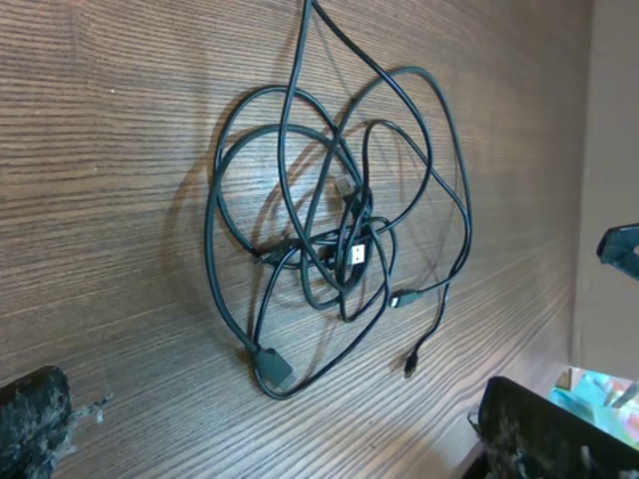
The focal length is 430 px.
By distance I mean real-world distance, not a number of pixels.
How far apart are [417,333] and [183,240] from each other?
0.254m

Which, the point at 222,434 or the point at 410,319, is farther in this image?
the point at 410,319

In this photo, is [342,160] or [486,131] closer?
[342,160]

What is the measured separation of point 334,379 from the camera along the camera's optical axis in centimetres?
30.0

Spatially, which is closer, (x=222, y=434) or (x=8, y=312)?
(x=8, y=312)

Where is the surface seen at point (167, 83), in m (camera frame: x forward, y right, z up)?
(0.187, -0.068, 0.070)

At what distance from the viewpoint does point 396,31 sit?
32.5cm

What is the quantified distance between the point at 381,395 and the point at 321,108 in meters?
0.227

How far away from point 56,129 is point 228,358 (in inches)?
5.39

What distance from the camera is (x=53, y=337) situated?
6.20 inches

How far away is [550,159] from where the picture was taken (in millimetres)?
665

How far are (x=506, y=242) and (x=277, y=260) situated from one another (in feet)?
1.292

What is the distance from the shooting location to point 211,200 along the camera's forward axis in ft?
0.680

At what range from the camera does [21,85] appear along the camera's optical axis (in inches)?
5.64

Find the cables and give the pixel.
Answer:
[340,240]

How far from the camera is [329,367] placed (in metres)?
0.293

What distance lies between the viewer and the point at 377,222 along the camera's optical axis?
1.068 feet

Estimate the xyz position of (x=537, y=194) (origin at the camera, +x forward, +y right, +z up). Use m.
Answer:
(0.628, 0.301, 0.062)
